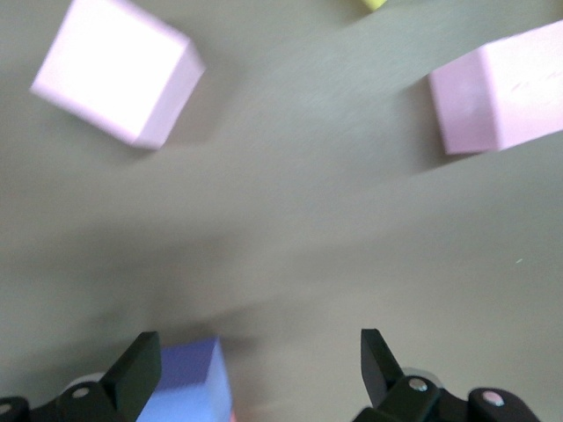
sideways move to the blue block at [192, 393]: left by 4.5 centimetres
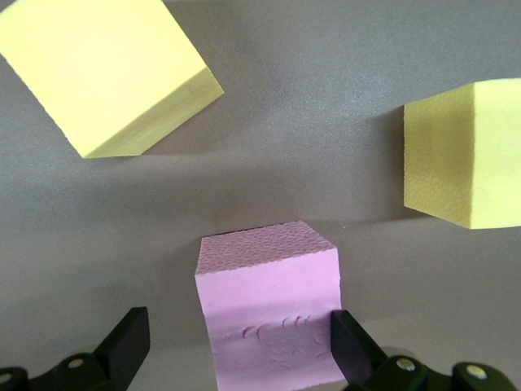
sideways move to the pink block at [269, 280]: right by 1.3 centimetres
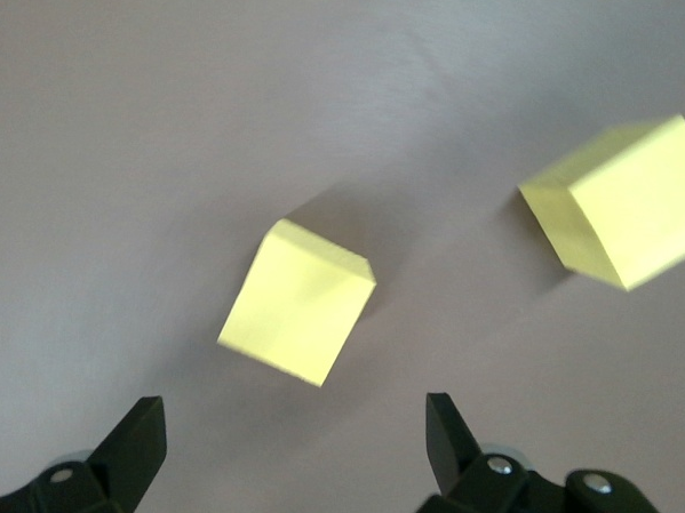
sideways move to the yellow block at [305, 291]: right by 0.2 centimetres
